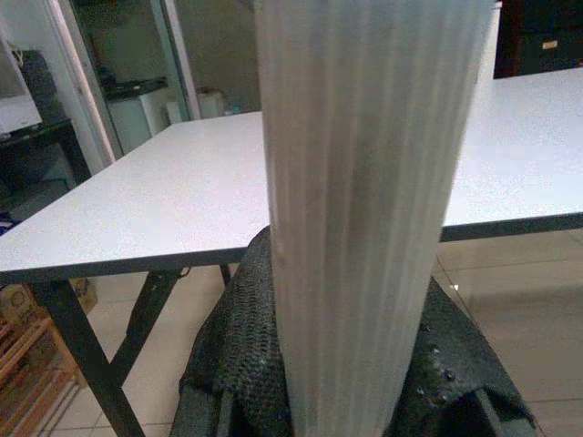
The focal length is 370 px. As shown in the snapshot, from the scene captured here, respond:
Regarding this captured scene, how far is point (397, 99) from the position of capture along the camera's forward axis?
0.047 m

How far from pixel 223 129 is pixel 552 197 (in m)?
0.672

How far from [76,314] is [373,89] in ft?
1.819

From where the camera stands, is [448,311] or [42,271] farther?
[42,271]

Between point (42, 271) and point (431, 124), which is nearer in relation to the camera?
point (431, 124)

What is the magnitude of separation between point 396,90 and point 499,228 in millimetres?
333

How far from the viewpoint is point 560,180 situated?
37.1cm

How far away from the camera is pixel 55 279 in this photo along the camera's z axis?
392mm

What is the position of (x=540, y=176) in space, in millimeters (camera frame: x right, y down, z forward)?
(266, -44, 388)

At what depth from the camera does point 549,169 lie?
0.399m

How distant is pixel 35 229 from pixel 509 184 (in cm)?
57.5

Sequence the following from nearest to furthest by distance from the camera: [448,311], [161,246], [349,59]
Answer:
[349,59] < [448,311] < [161,246]

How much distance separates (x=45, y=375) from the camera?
3.703 feet

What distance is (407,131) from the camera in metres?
0.049

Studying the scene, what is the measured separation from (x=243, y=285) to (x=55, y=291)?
0.484 meters

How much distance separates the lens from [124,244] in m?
0.396

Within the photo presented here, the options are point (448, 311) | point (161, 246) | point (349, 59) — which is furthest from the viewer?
point (161, 246)

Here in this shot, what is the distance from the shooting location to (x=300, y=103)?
0.163 ft

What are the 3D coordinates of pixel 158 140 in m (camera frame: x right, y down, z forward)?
(-0.309, -0.179, 0.853)

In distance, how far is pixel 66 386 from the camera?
3.780ft

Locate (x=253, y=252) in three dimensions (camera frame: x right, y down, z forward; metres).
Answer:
(-0.008, 0.007, 0.077)

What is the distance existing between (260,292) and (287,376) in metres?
0.015

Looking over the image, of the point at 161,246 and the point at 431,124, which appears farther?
the point at 161,246
